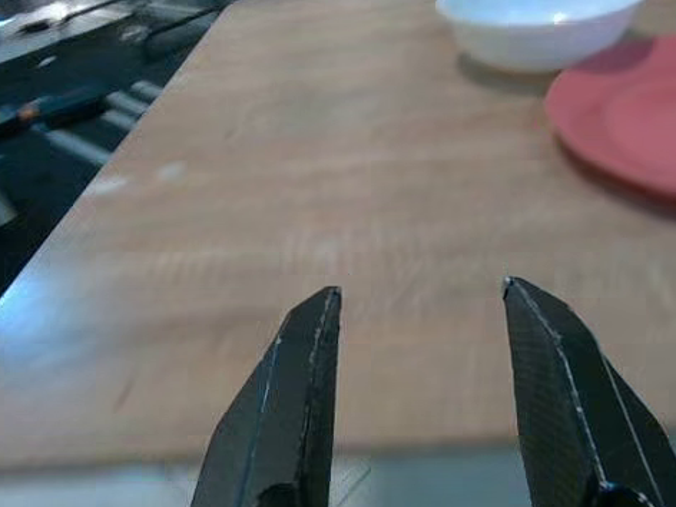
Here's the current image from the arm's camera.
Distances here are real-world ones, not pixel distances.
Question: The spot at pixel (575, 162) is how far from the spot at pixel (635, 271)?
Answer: 0.094 m.

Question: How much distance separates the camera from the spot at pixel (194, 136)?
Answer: 0.447 m.

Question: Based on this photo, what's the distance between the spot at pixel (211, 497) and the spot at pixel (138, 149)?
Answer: 0.414 m.

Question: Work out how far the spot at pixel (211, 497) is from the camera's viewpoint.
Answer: 0.071 m.

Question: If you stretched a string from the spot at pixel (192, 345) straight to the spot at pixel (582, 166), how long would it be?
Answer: 0.218 m.

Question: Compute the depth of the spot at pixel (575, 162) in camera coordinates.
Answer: 0.313 m.

